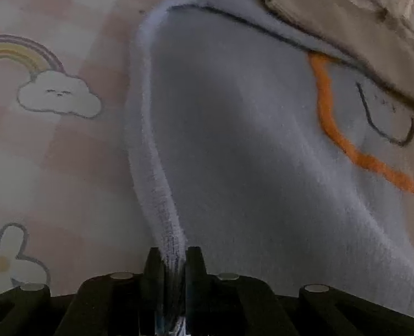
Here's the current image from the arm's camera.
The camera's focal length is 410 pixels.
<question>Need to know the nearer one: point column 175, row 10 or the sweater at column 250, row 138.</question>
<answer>The sweater at column 250, row 138.</answer>
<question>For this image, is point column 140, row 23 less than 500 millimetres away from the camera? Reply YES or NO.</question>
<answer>YES.</answer>
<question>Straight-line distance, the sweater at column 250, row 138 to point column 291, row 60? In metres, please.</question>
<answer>0.106 metres.</answer>
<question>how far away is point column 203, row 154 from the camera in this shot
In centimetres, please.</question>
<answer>20.3 centimetres.</answer>
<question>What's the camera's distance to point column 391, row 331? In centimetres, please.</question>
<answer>7.4 centimetres.</answer>
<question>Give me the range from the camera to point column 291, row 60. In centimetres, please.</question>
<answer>29.0 centimetres.</answer>
